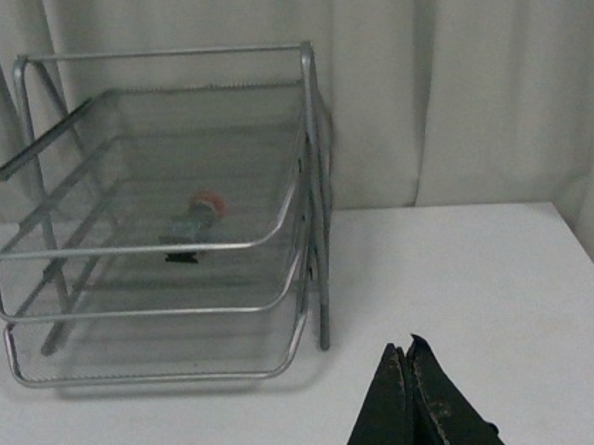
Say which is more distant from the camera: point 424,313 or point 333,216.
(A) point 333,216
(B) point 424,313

(A)

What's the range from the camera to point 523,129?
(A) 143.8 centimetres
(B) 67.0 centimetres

(B)

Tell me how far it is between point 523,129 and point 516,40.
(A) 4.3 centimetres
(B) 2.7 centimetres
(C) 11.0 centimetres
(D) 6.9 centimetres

(C)

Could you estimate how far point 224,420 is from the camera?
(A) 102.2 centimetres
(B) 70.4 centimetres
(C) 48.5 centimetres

(C)

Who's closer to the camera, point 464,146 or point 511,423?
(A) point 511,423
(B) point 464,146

(A)

